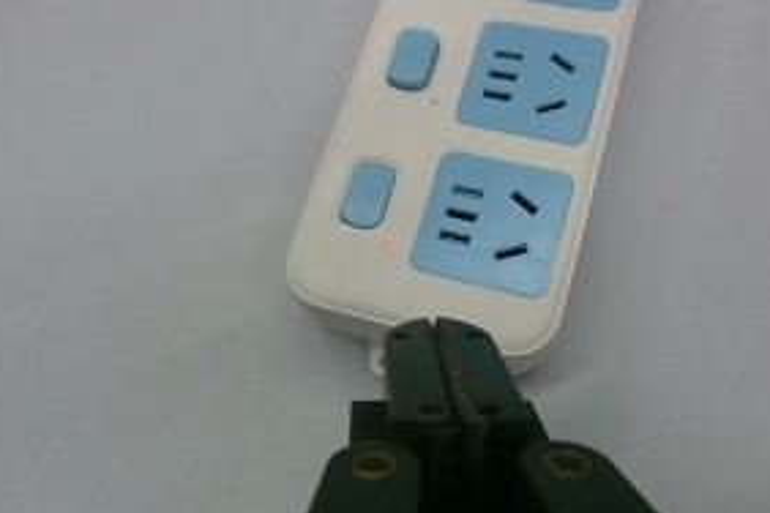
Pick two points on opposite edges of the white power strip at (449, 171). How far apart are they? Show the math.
Real size ≈ 6.9 cm
Opposite edges: (331, 142), (589, 205)
Size in pixels = √((589 − 331)² + (205 − 142)²) = 266 px
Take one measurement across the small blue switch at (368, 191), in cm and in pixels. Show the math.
Real size ≈ 1.7 cm
Opposite edges: (358, 224), (378, 165)
Size in pixels = √((378 − 358)² + (224 − 165)²) = 62 px
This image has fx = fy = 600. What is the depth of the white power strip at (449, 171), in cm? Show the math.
Depth = focal length × real size ÷ size in pixels = 600 × 6.9 ÷ 266 = 15.6 cm
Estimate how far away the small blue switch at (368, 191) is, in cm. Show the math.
Depth = focal length × real size ÷ size in pixels = 600 × 1.7 ÷ 62 = 16.5 cm
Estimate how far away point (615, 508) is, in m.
0.064
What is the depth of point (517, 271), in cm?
14.4
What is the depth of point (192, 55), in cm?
21.4
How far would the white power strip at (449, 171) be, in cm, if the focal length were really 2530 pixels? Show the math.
Depth = focal length × real size ÷ size in pixels = 2530 × 6.9 ÷ 266 = 65.6 cm
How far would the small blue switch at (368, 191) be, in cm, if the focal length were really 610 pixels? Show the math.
Depth = focal length × real size ÷ size in pixels = 610 × 1.7 ÷ 62 = 16.7 cm
